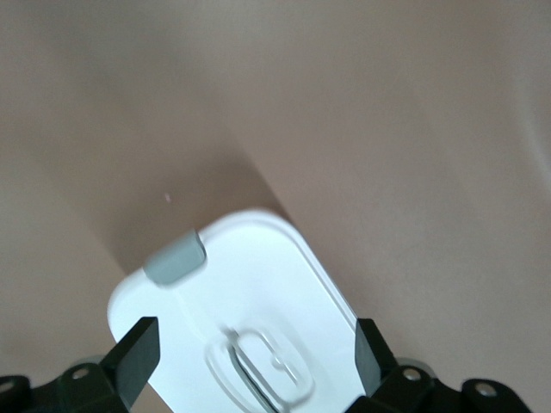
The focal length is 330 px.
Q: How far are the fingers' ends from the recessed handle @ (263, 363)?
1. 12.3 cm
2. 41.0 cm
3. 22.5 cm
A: 3
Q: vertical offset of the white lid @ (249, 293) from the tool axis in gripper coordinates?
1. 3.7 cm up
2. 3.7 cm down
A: 2
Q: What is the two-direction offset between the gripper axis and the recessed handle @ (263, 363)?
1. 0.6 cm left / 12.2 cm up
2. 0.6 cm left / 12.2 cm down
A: 2
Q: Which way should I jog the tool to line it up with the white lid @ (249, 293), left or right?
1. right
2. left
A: 2
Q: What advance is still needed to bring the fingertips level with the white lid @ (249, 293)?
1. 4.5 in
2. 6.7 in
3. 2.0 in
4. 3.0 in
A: 2
